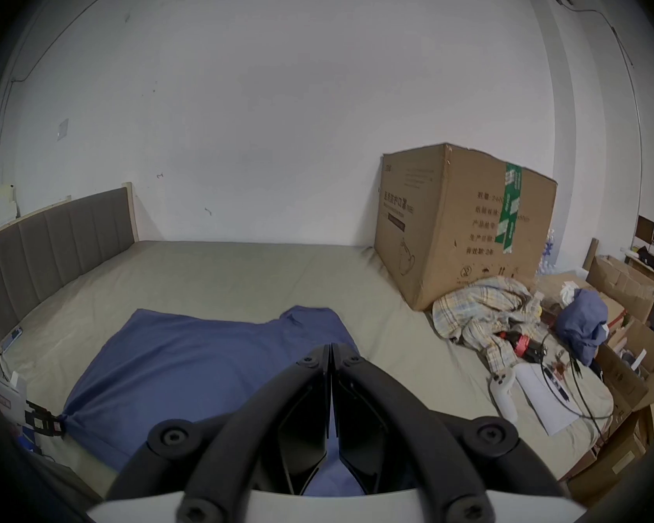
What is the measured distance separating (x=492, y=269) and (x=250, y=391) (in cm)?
74.5

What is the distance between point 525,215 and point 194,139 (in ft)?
4.94

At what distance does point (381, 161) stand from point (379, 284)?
0.65 metres

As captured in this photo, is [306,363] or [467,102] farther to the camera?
[467,102]

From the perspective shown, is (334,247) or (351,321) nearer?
(351,321)

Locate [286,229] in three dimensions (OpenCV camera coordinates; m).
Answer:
(-0.218, -0.169, 1.156)

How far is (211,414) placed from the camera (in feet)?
0.99

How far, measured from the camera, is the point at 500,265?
580 mm

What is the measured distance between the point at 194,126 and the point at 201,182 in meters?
0.32

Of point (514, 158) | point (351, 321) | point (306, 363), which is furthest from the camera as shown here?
point (514, 158)

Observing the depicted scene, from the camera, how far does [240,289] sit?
2.291 feet

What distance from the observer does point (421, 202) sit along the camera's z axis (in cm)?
61.1

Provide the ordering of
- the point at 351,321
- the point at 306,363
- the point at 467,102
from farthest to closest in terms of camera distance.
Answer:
the point at 467,102 > the point at 351,321 > the point at 306,363

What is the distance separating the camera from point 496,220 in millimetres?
520

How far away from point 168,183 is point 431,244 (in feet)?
4.40

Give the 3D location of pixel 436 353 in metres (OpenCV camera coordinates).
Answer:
(0.264, 0.227, 0.468)

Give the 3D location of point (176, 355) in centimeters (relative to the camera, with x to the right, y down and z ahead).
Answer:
(-34.6, 21.9, 40.8)

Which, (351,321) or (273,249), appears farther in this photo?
(273,249)

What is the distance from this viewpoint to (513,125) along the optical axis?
0.90 metres

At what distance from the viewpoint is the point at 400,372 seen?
16.61 inches

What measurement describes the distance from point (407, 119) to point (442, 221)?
75.6 cm

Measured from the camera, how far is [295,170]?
1036 millimetres

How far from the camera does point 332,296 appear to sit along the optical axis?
703 mm
